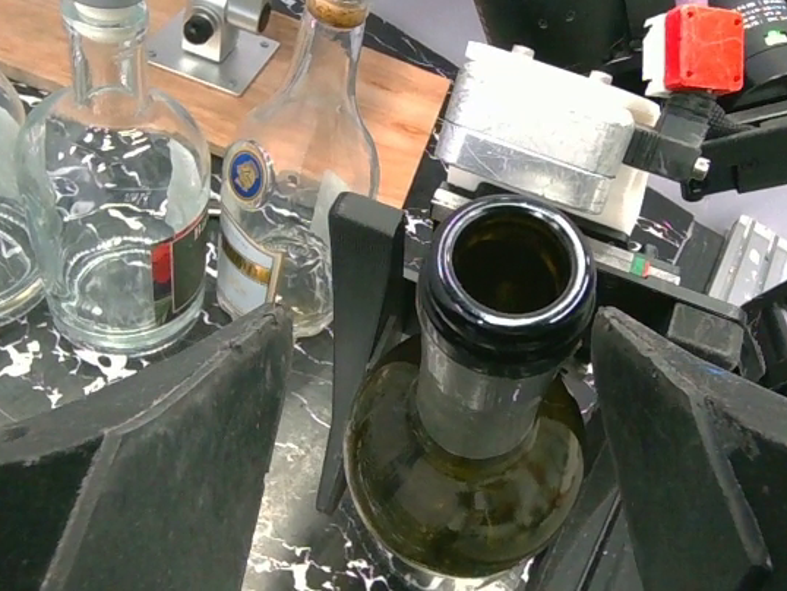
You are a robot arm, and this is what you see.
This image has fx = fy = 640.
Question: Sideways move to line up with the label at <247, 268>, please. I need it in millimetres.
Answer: Estimate: 117 millimetres to the left.

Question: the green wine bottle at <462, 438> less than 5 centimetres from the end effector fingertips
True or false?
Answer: true

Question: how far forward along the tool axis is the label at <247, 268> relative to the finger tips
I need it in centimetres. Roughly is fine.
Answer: Roughly 15 centimetres ahead of the tips.

